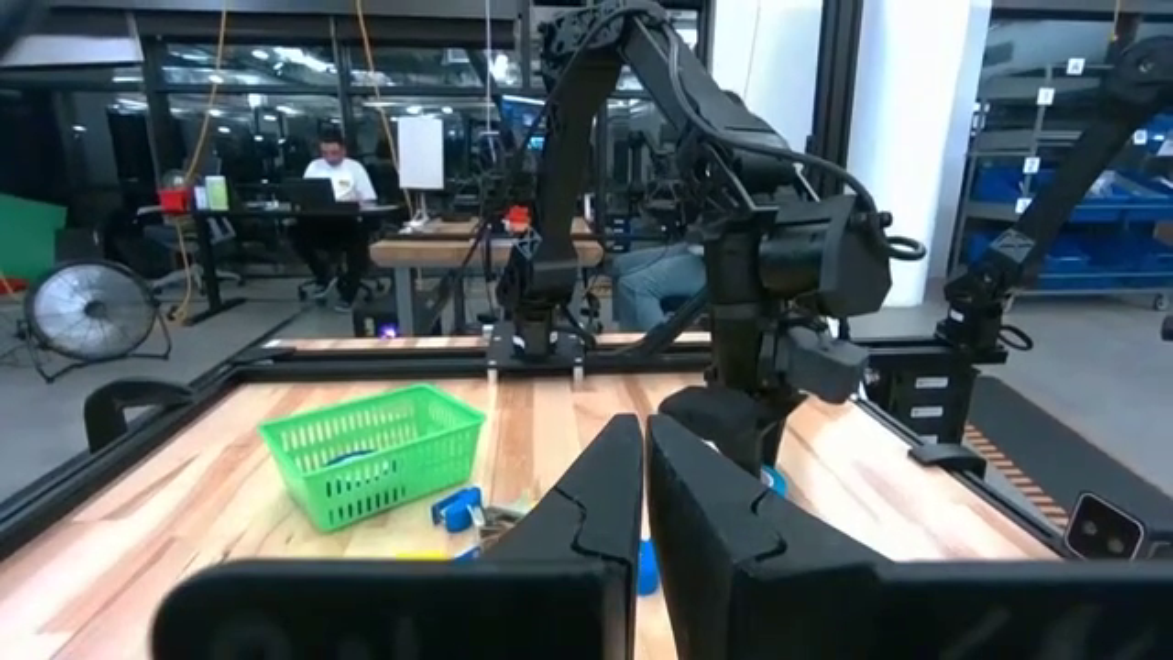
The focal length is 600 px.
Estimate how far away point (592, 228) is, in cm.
232.4
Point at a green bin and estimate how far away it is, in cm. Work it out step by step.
Location: (376, 461)
Opposite edges: (284, 480), (478, 431)
Apparent span = sqrt((478 - 284)^2 + (480 - 431)^2) = 200 px
True span ≈ 14.6 cm
Distance = focal length * true span / apparent span = 600 * 14.6 / 200 = 43.8 cm
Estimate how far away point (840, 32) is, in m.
0.68
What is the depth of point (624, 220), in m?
2.67
